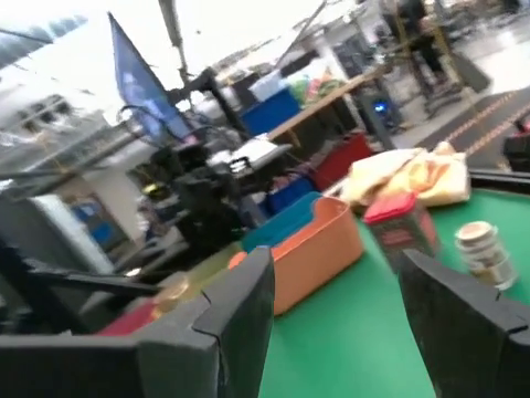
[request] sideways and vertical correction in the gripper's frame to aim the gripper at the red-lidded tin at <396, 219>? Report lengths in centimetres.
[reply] right: 9.4 and down: 10.9
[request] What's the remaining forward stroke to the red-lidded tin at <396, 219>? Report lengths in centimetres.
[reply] 28.4
